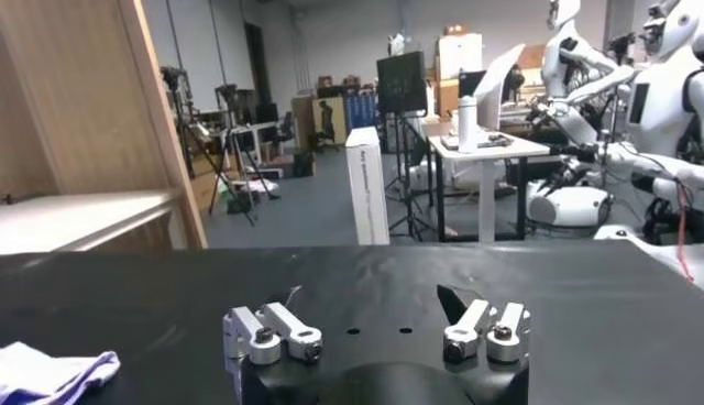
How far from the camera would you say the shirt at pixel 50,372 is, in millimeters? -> 338 millimeters
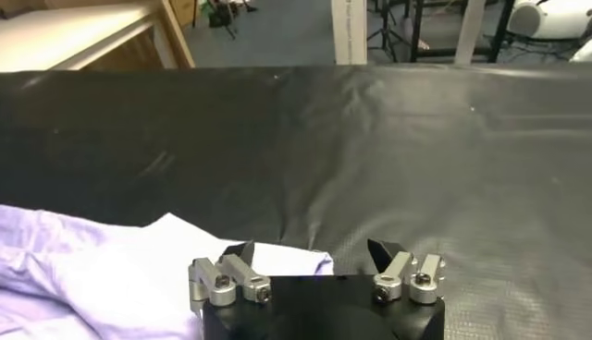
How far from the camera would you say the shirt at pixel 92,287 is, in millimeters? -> 229 millimeters
